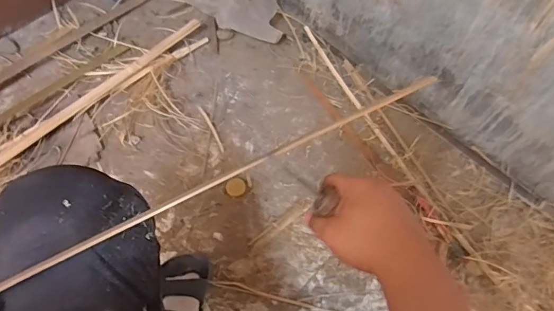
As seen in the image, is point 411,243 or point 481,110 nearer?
point 411,243

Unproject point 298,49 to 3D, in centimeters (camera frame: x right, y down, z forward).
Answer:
(5.2, -25.8, 103.6)

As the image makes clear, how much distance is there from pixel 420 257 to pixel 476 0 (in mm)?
543

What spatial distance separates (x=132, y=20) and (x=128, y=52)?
95mm

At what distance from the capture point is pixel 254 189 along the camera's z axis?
2.837 feet

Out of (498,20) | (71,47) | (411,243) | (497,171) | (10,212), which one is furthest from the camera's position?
(71,47)

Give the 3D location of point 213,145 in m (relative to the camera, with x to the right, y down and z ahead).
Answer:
(-0.134, -0.021, 0.895)

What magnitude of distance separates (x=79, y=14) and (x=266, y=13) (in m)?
0.454

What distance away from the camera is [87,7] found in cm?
104.4

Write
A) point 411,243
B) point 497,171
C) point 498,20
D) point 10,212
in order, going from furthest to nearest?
point 497,171, point 498,20, point 10,212, point 411,243

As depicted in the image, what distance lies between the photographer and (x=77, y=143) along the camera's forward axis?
2.909 ft

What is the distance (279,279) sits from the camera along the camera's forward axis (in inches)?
31.04

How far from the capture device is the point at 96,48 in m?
0.993

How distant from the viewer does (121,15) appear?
1.036 m

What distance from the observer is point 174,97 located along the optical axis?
940 millimetres

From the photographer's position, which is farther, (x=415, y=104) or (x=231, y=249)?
(x=415, y=104)

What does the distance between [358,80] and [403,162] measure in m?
0.223

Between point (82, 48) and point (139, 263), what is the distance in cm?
73.5

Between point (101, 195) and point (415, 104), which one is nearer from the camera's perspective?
point (101, 195)

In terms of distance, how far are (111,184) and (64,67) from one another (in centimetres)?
64.2

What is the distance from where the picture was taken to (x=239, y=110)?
94.1 cm

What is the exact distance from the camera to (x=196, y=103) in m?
0.938

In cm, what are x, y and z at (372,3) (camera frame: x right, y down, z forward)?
(19.4, -31.0, 86.9)
